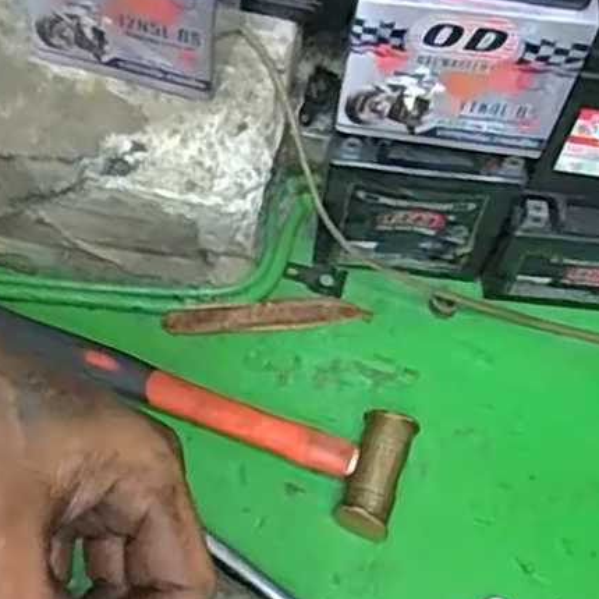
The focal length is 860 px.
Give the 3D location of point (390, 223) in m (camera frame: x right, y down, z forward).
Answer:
(0.057, -0.050, 0.579)

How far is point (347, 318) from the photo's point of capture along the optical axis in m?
0.598

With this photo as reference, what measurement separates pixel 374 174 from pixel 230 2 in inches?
6.36

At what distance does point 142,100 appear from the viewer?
1.779 feet

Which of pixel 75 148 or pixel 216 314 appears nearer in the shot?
pixel 75 148

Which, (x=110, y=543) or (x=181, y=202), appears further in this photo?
(x=181, y=202)

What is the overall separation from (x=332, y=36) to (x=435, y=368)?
0.256 metres

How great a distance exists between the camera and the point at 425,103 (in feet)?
1.632

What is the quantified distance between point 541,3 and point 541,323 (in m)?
0.236

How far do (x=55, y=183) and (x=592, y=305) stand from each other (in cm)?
36.9

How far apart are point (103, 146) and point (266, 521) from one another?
248 mm

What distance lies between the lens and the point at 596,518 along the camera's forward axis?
0.547 meters

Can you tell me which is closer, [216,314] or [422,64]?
[422,64]

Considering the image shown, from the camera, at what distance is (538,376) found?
0.592m

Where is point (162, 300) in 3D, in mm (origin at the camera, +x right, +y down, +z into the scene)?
(-95, 0, 584)

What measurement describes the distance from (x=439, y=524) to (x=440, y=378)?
3.84 inches

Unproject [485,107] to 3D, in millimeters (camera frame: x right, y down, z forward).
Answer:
(101, -107, 498)

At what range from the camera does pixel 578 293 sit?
61.2 centimetres

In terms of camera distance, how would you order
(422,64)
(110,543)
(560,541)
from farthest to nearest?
(560,541)
(422,64)
(110,543)

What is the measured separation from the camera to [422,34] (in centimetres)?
45.6

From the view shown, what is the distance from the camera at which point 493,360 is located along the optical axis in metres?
0.595

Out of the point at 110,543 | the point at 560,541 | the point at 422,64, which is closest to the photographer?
the point at 110,543

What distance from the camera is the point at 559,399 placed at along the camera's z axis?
0.584 meters
